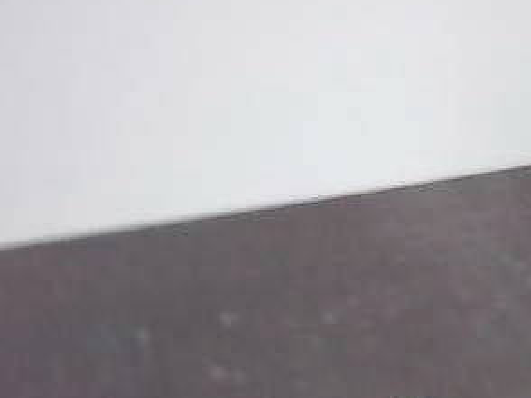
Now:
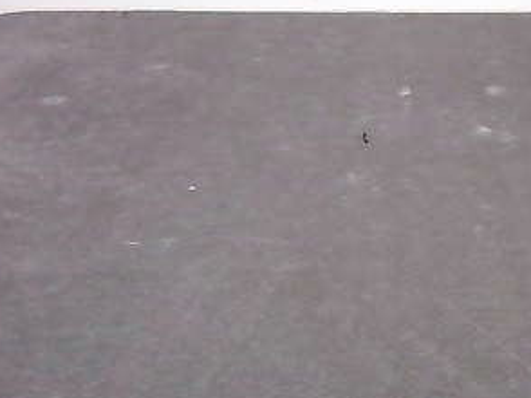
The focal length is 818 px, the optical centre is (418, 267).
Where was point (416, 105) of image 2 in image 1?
[155, 353]
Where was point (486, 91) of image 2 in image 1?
[220, 321]
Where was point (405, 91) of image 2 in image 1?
[144, 335]
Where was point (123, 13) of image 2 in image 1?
out of view
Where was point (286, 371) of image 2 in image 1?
out of view
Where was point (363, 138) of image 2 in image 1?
out of view
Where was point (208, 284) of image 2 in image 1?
out of view
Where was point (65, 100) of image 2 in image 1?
out of view
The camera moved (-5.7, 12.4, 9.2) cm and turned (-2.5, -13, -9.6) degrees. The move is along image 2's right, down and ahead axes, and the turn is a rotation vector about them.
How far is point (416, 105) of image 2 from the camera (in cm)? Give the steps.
Same point in image 1: (155, 353)
Lens distortion: small
Corrected for the turn = (155, 353) rotated by (2.5, 13, 9.6) degrees = (342, 286)
Shift in y = 286 − 105 = 181 px
Pixels from centre = 286 − 267 = 19 px
Depth = (focal length × move down − pixels from centre × move ahead) ÷ shift = (818 × 12.4 − 19 × 9.2) ÷ 181 = (10143.2 − 174.8) ÷ 181 = 9968.4 ÷ 181 = 55.1 cm
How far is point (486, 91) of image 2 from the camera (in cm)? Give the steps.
Same point in image 1: (220, 321)
Lens distortion: small
Corrected for the turn = (220, 321) rotated by (2.5, 13, 9.6) degrees = (406, 267)
Shift in y = 267 − 91 = 176 px
Pixels from centre = 267 − 267 = 0 px
Depth = (focal length × move down − pixels from centre × move ahead) ÷ shift = (818 × 12.4 − 0 × 9.2) ÷ 176 = (10143.2 − 0) ÷ 176 = 10143.2 ÷ 176 = 57.6 cm
